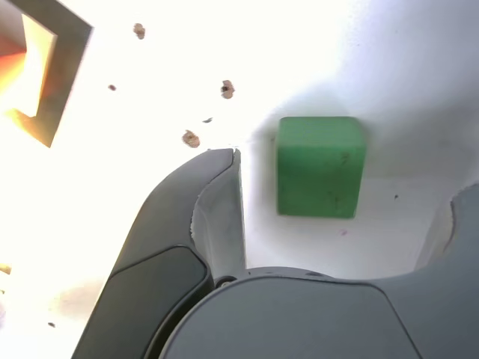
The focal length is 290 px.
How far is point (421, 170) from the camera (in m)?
0.167
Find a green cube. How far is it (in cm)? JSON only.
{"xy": [321, 167], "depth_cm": 13.3}
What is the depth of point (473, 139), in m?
0.153
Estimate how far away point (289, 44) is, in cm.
14.6
